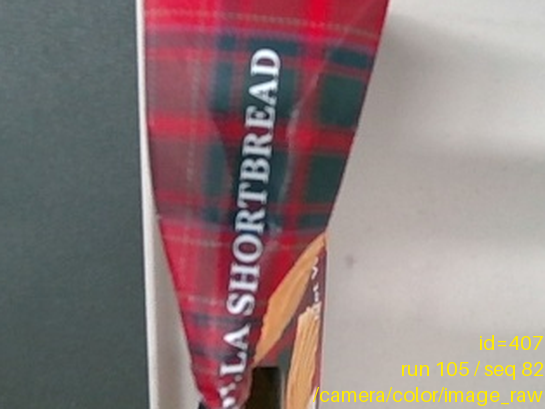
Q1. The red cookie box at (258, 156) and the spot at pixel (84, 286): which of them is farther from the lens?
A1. the spot at pixel (84, 286)

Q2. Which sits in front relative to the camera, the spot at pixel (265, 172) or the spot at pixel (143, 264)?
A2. the spot at pixel (265, 172)

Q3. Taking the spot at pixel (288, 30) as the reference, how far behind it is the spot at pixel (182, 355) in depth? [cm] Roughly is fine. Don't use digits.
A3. thirteen centimetres

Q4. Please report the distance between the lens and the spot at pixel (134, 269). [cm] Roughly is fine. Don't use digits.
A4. twenty-three centimetres

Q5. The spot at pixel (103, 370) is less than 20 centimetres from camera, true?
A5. no

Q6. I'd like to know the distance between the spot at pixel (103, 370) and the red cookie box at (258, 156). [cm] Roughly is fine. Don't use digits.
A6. sixteen centimetres

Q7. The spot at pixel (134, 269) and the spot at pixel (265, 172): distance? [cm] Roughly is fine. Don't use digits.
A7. fourteen centimetres

